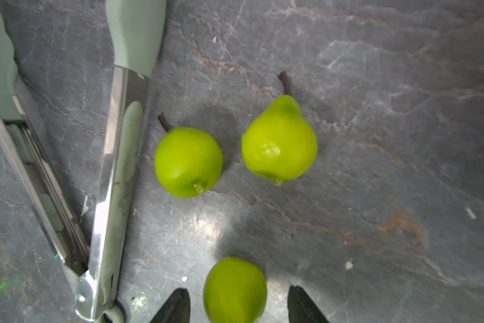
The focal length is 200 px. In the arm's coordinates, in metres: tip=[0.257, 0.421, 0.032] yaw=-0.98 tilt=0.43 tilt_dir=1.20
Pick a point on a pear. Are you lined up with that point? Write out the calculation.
Pear: pixel (235, 286)
Going straight down, the gripper lands at: (239, 298)
Gap right in the picture ~ 0.000 m
Gap up in the picture ~ 0.009 m
Picture right, in the arm's axes = (cos(yaw), sin(yaw)) = (cos(-0.98), sin(-0.98)) = (0.557, -0.830)
Picture up, in the arm's axes = (-sin(yaw), cos(yaw)) = (0.830, 0.557)
Move = gap right * picture right + gap up * picture up = 0.000 * (0.557, -0.830) + 0.009 * (0.830, 0.557) = (0.007, 0.005) m
Goal = tip + move = (0.257, 0.421) + (0.007, 0.005) = (0.264, 0.426) m
Length of the move = sqrt(0.007**2 + 0.005**2) = 0.009 m
Lined up (within 0.02 m)? 0.009 < 0.02, so yes
